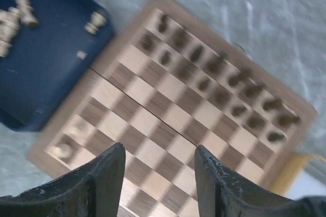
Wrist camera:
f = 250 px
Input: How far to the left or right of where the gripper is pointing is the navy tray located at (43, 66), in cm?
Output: Left 17.2 centimetres.
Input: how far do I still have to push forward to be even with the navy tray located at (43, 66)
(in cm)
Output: 18.9 centimetres.
